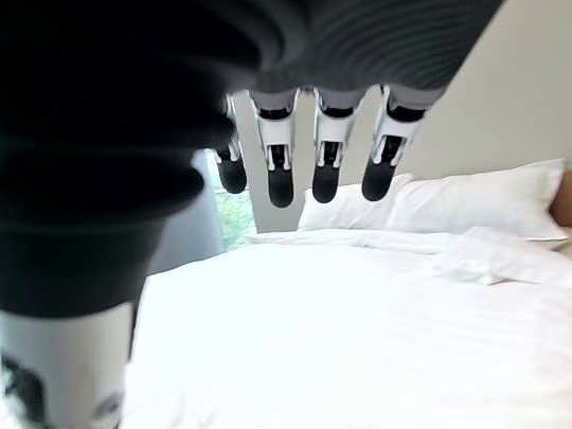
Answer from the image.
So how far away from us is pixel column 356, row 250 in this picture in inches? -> 44.5 inches.
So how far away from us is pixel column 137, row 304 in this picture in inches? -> 3.2 inches.
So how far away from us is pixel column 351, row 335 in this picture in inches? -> 21.6 inches.
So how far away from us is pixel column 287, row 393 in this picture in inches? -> 16.2 inches.
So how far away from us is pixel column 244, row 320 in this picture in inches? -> 25.6 inches.
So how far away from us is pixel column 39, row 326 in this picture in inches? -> 2.5 inches.
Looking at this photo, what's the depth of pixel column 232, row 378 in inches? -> 18.0 inches.
